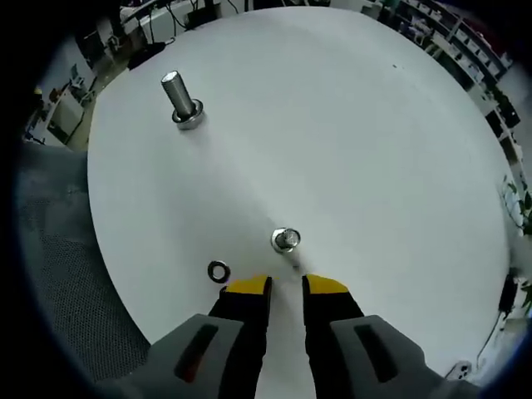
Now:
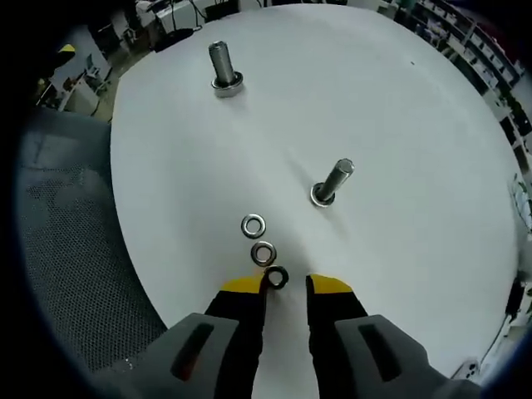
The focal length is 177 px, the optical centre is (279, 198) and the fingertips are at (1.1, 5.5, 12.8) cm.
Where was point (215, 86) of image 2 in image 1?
[176, 120]
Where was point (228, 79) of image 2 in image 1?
[187, 110]
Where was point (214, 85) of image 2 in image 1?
[175, 118]
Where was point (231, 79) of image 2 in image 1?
[191, 110]
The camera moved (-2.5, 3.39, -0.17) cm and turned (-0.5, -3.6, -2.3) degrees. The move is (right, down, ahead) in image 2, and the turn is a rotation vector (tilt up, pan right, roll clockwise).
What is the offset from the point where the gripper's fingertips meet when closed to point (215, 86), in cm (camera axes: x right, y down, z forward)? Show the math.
Match in image 1: (176, 120)
Lens distortion: too large to triangulate
Depth by eye ≈ 15.7 cm
Right of the camera ≈ -7.0 cm
Down from the camera ≈ -12.4 cm
Offset = (right, down, depth) - fingertips = (-7.0, -12.4, 15.7) - (1.1, 5.5, 12.8) = (-8.1, -17.9, 2.9) cm
If I closed now, would that point be between the fingertips? no
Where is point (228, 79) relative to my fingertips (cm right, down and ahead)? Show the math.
Match in image 1: (187, 110)
Lens distortion: too large to triangulate
Depth by eye ≈ 15.2 cm
Right of the camera ≈ -5.5 cm
Down from the camera ≈ -12.8 cm
Offset = (right, down, depth) - fingertips = (-5.5, -12.8, 15.2) - (1.1, 5.5, 12.8) = (-6.6, -18.3, 2.4) cm
If I closed now, would that point be between the fingertips? no
